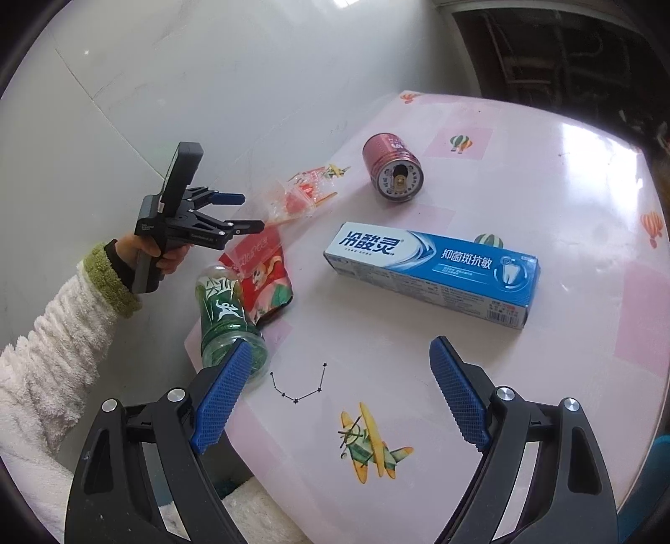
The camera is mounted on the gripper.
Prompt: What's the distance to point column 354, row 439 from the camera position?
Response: The estimated depth of point column 354, row 439 from the camera is 17.2cm.

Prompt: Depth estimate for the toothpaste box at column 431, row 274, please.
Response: The z-distance from the camera to the toothpaste box at column 431, row 274 is 18.5cm.

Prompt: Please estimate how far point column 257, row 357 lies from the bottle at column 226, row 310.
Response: Point column 257, row 357 and the bottle at column 226, row 310 sit about 6.4cm from each other.

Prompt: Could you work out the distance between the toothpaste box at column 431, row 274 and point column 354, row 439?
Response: Measured in 3D, the distance from the toothpaste box at column 431, row 274 to point column 354, row 439 is 14.2cm.

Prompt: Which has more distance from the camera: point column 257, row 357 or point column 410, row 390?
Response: Out of point column 410, row 390 and point column 257, row 357, the one further from the camera is point column 257, row 357.

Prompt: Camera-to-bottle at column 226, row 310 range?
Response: The depth of the bottle at column 226, row 310 is 25.4cm.

